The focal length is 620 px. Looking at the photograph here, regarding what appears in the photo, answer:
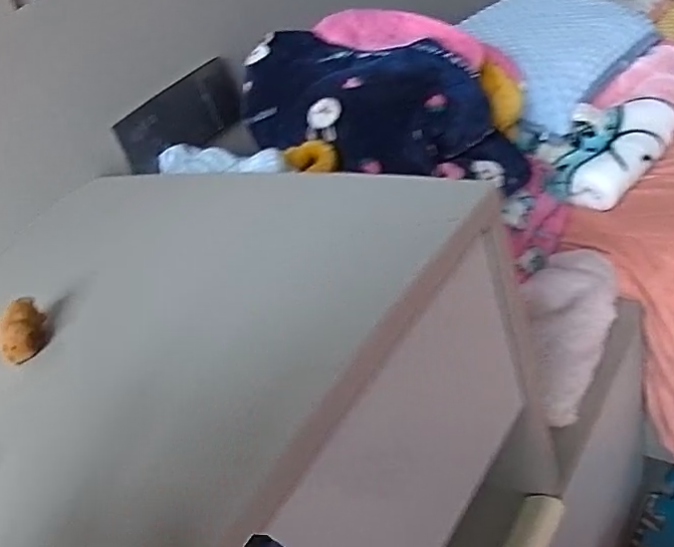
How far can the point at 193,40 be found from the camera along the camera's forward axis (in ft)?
2.389

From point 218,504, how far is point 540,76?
28.47 inches

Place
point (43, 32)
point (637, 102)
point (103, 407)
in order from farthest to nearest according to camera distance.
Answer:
point (637, 102)
point (43, 32)
point (103, 407)

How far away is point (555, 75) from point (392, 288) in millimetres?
620

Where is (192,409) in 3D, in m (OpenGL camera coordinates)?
(-0.070, -0.061, -0.281)

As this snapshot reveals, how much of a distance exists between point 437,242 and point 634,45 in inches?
31.66

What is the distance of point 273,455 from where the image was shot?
0.789 feet

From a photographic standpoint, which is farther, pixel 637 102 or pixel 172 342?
pixel 637 102

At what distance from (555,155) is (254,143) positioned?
37.7 cm

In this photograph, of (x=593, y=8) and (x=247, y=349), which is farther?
(x=593, y=8)

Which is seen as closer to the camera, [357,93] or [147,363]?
[147,363]

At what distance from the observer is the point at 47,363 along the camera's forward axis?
37.5 centimetres

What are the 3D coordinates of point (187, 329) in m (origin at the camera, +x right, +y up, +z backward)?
(-0.084, -0.028, -0.336)

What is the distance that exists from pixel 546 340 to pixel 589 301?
74 mm

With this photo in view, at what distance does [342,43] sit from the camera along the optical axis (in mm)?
687

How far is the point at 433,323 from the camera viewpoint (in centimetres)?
31.3

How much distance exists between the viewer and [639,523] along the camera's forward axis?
2.773 ft

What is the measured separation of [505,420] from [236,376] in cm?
21.3

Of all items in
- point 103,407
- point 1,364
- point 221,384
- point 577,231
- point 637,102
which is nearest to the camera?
point 221,384

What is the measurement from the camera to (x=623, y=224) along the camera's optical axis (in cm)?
69.3

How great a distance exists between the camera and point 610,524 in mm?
711

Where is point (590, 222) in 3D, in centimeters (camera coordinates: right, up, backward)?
(30.6, 6.9, -71.3)

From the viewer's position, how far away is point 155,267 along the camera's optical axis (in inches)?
16.28
